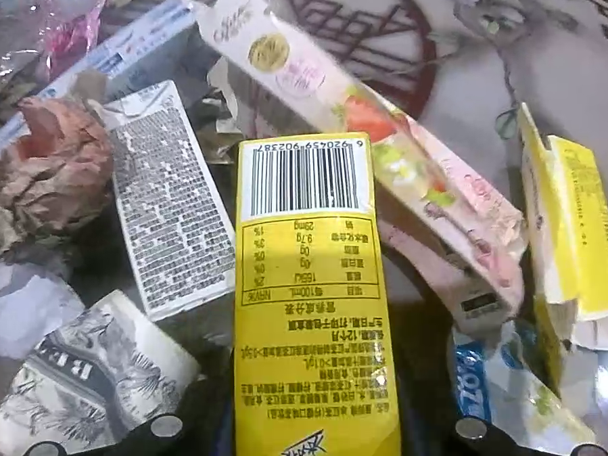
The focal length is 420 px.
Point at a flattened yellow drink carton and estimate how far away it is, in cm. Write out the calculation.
Pixel: (310, 333)
Endpoints: (233, 394), (396, 384)
Span in pixels = sqrt((396 - 233)**2 + (394 - 384)**2) = 163 px
True span ~ 3.6 cm
Depth = focal length * true span / span in pixels = 420 * 3.6 / 163 = 9.3 cm
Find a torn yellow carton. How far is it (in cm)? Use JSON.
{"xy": [581, 232], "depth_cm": 14.9}
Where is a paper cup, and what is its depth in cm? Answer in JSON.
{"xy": [94, 381], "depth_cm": 12.2}
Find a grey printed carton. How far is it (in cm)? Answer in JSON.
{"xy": [168, 212], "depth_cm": 13.9}
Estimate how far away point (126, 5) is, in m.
0.310
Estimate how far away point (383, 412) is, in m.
0.084
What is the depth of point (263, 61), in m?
0.131
